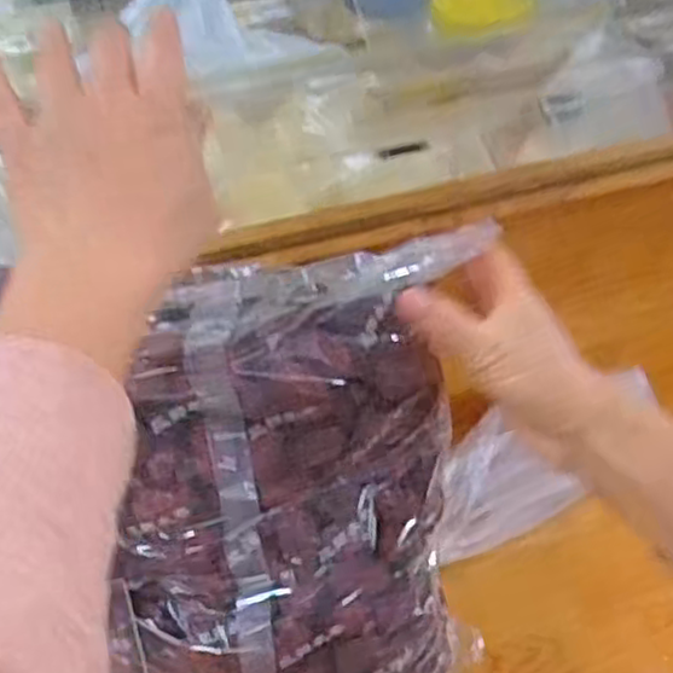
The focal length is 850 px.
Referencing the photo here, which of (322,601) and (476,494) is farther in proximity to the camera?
(476,494)

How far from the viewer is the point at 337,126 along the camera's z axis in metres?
0.681

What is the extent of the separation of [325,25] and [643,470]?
37.27 inches

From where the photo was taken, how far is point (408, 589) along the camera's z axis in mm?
485

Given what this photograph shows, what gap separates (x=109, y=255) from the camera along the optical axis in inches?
12.81

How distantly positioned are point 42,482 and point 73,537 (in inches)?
0.66

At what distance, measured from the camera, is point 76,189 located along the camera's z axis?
1.112ft

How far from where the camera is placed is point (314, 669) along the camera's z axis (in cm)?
47.2

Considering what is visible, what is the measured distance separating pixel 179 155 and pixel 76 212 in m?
0.049

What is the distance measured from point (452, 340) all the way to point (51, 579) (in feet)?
0.813

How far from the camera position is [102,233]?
330 mm

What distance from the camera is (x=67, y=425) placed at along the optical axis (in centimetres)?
24.5

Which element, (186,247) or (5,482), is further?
(186,247)

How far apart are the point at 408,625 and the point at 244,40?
27.39 inches

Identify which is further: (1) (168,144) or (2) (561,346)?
(2) (561,346)

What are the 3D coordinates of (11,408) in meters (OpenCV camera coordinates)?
(-0.090, 0.020, 0.238)

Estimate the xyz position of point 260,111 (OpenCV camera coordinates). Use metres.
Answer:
(-0.065, -0.192, 0.735)

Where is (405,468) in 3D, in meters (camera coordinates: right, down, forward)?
(0.039, 0.075, 0.484)

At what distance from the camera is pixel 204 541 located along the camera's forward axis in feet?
1.451

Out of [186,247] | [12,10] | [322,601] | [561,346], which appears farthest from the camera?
[12,10]

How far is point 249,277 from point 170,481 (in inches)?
4.53

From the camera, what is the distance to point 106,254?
1.068 feet

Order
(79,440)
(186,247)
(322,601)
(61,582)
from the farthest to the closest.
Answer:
(322,601) > (186,247) > (79,440) > (61,582)
